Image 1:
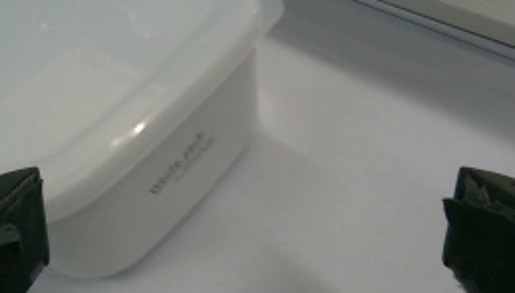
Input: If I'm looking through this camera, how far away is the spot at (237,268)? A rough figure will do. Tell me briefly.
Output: The depth is 6 inches.
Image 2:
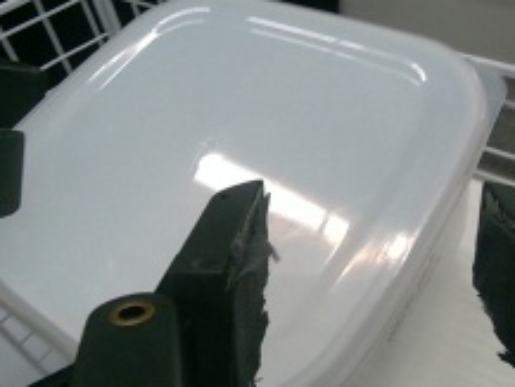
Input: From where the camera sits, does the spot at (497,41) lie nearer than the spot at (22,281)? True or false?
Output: false
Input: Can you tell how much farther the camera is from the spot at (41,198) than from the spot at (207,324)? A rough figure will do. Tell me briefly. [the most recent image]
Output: Something like 6 inches.
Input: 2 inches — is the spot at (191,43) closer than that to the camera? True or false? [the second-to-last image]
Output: false
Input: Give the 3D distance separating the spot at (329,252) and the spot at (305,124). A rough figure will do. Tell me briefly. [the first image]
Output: Approximately 2 inches.
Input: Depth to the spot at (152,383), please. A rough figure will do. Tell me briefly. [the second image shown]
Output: Approximately 2 inches.
